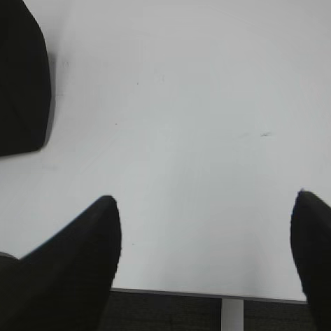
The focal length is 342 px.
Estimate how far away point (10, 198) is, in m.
0.327
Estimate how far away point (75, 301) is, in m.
0.083
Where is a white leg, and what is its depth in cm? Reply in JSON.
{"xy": [231, 317], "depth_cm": 92.2}
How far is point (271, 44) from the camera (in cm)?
45.8
